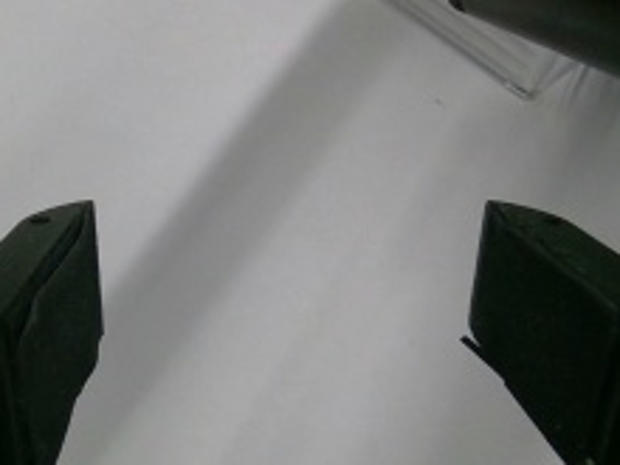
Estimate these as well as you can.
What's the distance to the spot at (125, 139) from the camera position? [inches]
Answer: That's 9.3 in.
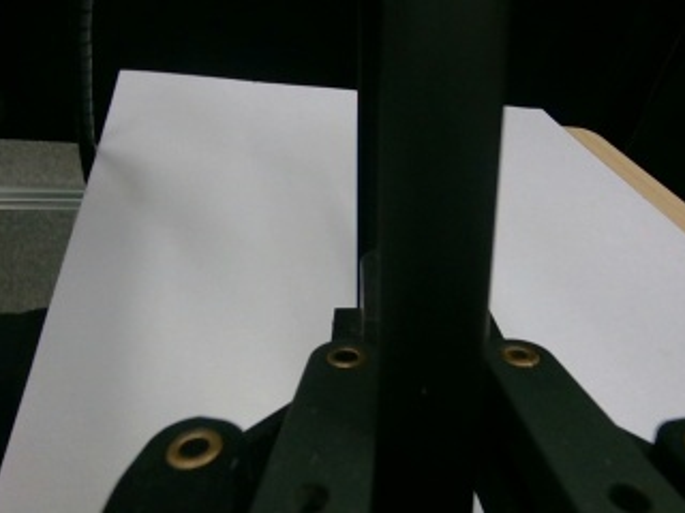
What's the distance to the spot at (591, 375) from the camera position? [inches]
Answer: That's 10.4 in.
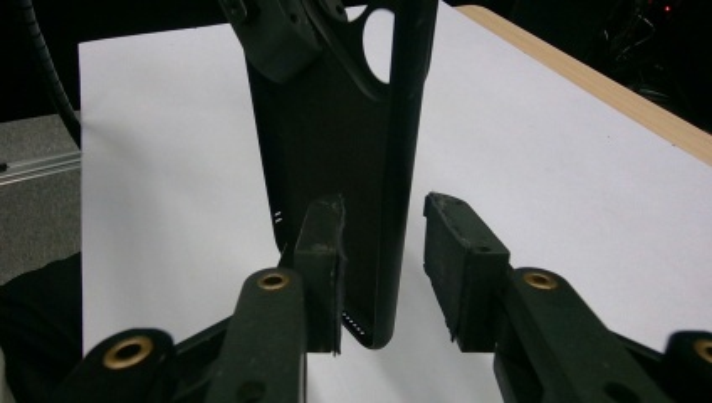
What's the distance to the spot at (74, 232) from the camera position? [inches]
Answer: That's 39.0 in.
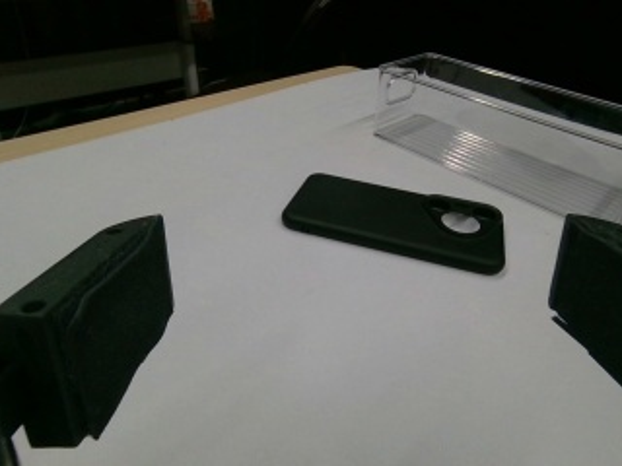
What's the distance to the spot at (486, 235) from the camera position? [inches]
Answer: That's 12.1 in.
